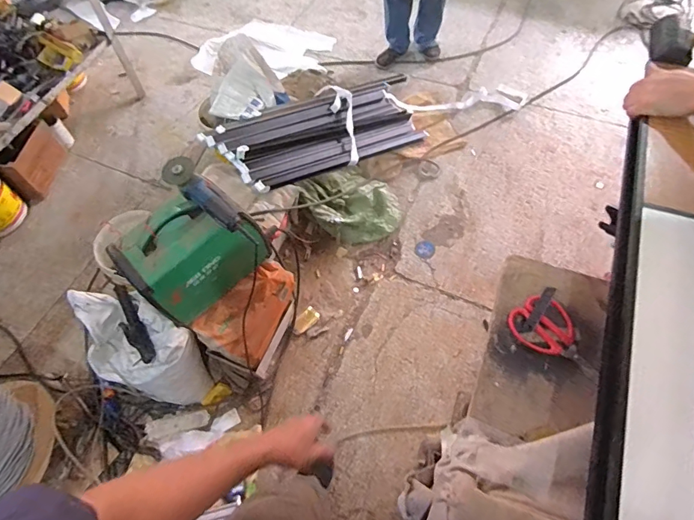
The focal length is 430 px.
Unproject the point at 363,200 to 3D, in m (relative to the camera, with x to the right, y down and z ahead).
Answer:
(0.068, -0.264, 1.919)

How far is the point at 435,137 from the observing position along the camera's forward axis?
7.246ft

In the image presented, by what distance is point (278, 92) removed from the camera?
2.00m

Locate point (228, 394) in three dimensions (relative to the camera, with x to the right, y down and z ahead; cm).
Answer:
(-43.2, 48.7, 155.1)

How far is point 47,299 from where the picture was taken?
1799 millimetres

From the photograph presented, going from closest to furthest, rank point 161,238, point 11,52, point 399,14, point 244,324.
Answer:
point 161,238 → point 244,324 → point 11,52 → point 399,14

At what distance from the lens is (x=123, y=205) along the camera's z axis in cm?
222.0

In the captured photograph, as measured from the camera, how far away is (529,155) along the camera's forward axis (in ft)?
7.13

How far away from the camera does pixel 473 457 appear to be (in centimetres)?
63.9

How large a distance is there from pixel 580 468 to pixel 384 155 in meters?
1.67

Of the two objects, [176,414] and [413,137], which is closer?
[176,414]

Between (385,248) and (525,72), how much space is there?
1458 mm

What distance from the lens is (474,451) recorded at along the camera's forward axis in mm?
645

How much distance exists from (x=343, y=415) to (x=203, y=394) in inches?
19.84

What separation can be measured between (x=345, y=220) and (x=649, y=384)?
1393mm

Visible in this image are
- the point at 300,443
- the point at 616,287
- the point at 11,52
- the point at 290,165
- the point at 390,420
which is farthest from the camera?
the point at 11,52

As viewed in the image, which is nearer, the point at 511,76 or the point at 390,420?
the point at 390,420

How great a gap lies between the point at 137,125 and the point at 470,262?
1.95 metres

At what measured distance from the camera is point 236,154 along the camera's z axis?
1.68 metres

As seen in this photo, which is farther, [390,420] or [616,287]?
[390,420]

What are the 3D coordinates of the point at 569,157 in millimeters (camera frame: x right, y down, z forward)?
(1071, -497, 2161)

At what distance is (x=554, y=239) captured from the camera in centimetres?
188.6

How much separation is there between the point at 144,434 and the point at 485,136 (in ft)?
6.59
